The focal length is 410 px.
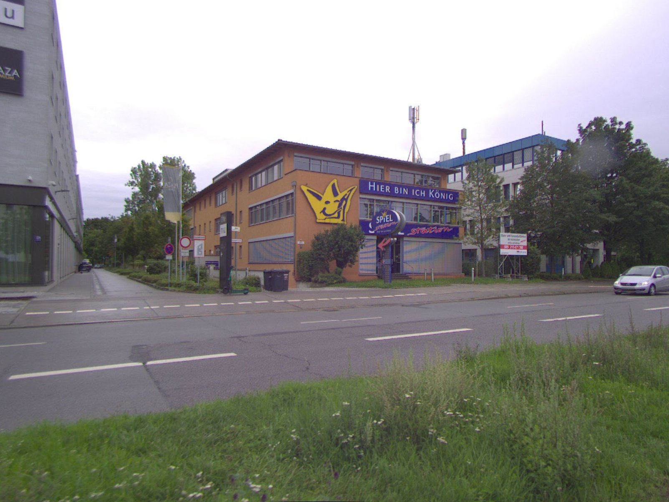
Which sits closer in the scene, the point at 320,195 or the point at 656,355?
the point at 656,355

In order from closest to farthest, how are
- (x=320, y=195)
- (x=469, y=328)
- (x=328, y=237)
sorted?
(x=469, y=328)
(x=328, y=237)
(x=320, y=195)

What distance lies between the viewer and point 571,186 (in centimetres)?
3647

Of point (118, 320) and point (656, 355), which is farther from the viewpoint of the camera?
point (118, 320)

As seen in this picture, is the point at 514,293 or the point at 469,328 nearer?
the point at 469,328

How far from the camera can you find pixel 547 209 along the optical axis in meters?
35.7

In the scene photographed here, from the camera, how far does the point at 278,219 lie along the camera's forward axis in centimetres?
3224

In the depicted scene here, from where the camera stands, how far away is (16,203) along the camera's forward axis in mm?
19268

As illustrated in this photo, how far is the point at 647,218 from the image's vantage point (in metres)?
36.3

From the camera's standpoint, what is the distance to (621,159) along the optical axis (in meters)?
36.4

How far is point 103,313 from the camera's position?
12453mm

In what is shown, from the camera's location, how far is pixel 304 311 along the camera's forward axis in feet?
44.8

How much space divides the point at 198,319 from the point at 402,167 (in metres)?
29.5

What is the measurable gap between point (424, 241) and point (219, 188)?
957 inches

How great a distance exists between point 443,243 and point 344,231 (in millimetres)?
13264

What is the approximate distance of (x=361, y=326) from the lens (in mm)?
10259

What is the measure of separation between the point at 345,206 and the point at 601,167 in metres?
22.8

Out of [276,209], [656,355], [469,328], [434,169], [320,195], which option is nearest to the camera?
[656,355]

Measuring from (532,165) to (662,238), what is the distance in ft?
51.2

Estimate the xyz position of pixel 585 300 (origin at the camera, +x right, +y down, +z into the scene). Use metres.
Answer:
(10.30, 1.95, 17.17)

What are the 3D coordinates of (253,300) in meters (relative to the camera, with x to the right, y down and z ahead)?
(-3.16, 1.86, 15.92)

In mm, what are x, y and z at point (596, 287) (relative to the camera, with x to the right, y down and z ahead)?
(16058, 2123, 25658)

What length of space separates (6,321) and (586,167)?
42.1 meters
